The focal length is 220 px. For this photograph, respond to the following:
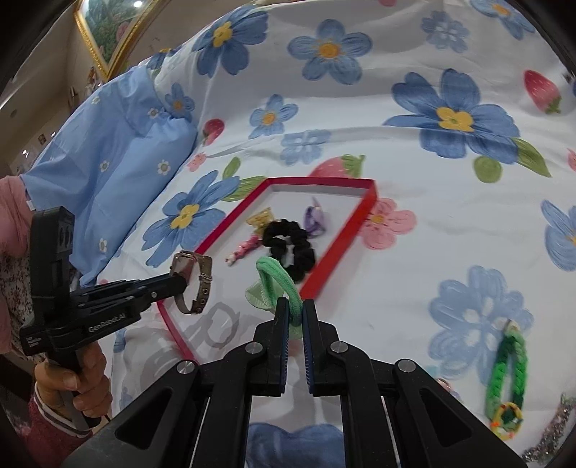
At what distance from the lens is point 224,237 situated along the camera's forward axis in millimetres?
349

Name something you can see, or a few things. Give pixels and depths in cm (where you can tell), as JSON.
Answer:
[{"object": "green braided clip", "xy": [508, 370]}, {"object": "green hair tie", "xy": [277, 279]}, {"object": "blue pillow", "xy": [107, 172]}, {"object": "black scrunchie", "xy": [288, 245], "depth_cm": 26.9}, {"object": "glittery chain", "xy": [550, 435]}, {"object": "red-rimmed tray", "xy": [370, 196], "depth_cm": 25.0}]

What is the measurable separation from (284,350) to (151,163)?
2.407 feet

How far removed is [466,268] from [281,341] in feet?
0.609

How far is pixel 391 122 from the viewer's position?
0.341 m

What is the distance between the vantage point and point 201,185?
50.9 centimetres

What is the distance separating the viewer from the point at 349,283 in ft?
0.685

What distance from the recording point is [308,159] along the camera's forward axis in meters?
0.405

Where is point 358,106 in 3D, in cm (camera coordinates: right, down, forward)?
(13.9, -29.6, 38.6)

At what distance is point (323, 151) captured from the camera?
15.33 inches

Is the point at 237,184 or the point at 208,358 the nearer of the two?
the point at 208,358

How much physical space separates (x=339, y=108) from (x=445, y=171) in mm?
278

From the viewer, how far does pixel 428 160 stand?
0.260m

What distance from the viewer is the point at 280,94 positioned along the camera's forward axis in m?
0.456

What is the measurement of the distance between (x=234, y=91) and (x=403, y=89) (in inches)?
16.98

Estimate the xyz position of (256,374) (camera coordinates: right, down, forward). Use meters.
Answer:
(-0.012, 0.043, 0.065)

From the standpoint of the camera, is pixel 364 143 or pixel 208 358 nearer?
pixel 208 358

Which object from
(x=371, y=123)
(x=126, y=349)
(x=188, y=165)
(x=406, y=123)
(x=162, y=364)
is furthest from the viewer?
(x=188, y=165)
